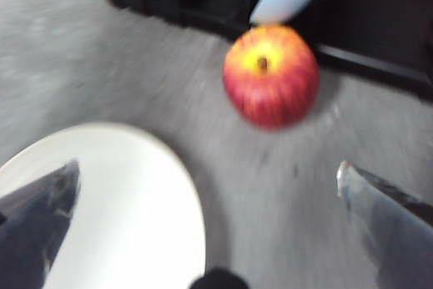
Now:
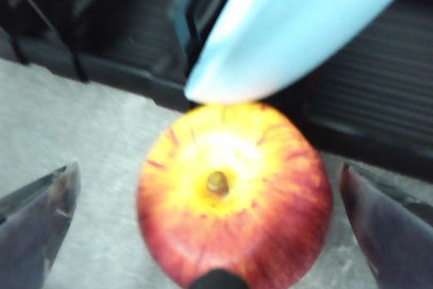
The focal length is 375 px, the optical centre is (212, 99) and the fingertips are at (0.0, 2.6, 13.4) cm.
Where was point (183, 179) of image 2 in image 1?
[246, 61]
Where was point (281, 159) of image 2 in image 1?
[293, 51]
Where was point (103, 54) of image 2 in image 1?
[197, 9]
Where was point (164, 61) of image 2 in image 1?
[234, 13]
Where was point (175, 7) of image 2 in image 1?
out of view
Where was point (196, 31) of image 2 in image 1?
out of view
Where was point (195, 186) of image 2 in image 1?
[251, 64]
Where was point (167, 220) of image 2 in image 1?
[238, 77]
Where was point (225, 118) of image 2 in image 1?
[268, 32]
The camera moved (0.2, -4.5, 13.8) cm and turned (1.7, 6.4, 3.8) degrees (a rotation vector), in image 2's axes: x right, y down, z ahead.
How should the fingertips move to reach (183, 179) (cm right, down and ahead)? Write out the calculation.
In image 1: (246, 61)
Lens distortion: small
Without the rotation = (246, 61) rotated by (-1.7, -6.4, -3.8) degrees = (202, 72)
Disparity in y = 72 - 179 = -107 px
Pixels from centre = 72 - 99 = -27 px
Depth = (focal length * move down - pixels from centre * move ahead) / disparity = (375 * (-4.5) - (-27) * 13.8) / (-107) = (-1687.5 - (-372.6)) / (-107) = -1314.9 / (-107) = 12.3 cm
Right of the camera = (x - centre x) * depth / focal length = (183 - 212) * 12.3 / 375 = -1.0 cm
Down from the camera = (y - centre y) * depth / focal length = (179 - 99) * 12.3 / 375 = 2.6 cm
From the fingertips = (right, down, depth) - fingertips = (-1.0, 2.6, 12.3) - (0.0, 2.6, 13.4) = (-1.0, 0.0, -1.1) cm
Would closing now pinch that exact spot? yes
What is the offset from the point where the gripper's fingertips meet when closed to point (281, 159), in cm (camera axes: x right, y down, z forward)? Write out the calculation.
In image 1: (293, 51)
Lens distortion: small
Without the rotation = (293, 51) rotated by (-1.7, -6.4, -3.8) degrees = (247, 59)
Disparity in y = 59 - 159 = -100 px
Pixels from centre = 59 - 99 = -40 px
Depth = (focal length * move down - pixels from centre * move ahead) / disparity = (375 * (-4.5) - (-40) * 13.8) / (-100) = (-1687.5 - (-552)) / (-100) = -1135.5 / (-100) = 11.4 cm
Right of the camera = (x - centre x) * depth / focal length = (281 - 212) * 11.4 / 375 = 2.1 cm
Down from the camera = (y - centre y) * depth / focal length = (159 - 99) * 11.4 / 375 = 1.8 cm
From the fingertips = (right, down, depth) - fingertips = (2.1, 1.8, 11.4) - (0.0, 2.6, 13.4) = (2.1, -0.8, -2.0) cm
Would closing now pinch that exact spot? maybe
